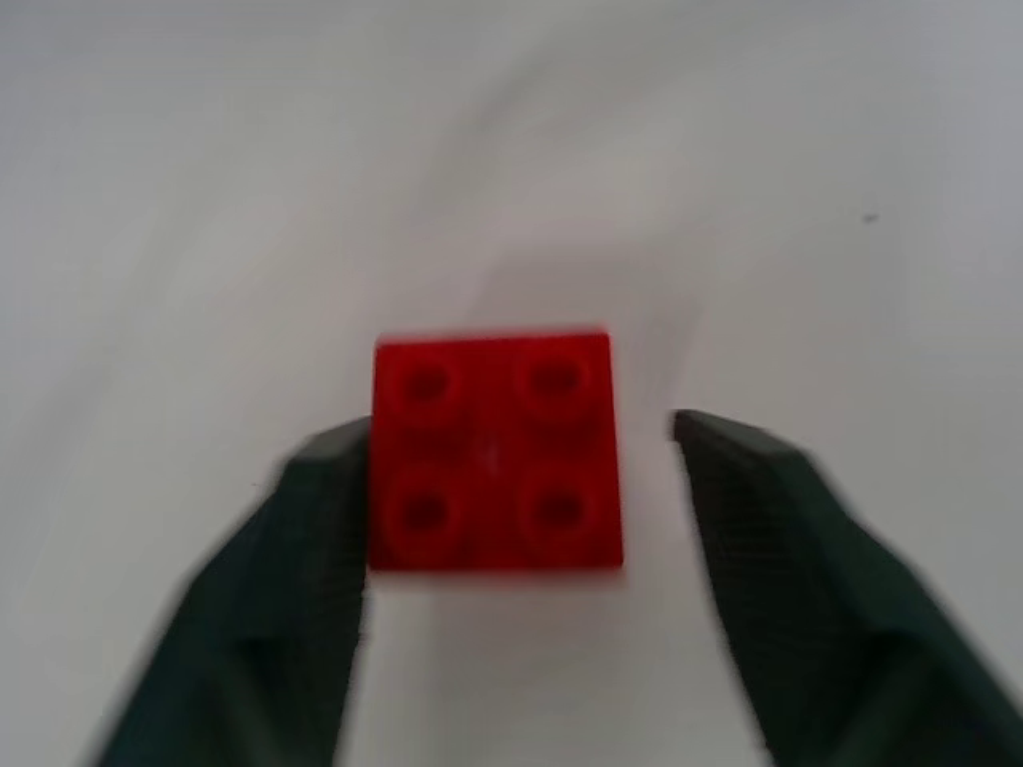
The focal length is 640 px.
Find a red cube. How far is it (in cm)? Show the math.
Position in the image: (496, 451)
Edges: (371, 455), (615, 450)
Span in pixels = √((615 − 371)² + (455 − 450)²) = 244 px
Physical span ≈ 3.4 cm
Depth = focal length × physical span / span in pixels = 640 × 3.4 / 244 = 8.9 cm
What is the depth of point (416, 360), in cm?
9.2
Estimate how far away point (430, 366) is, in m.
0.09
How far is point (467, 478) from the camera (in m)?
0.09
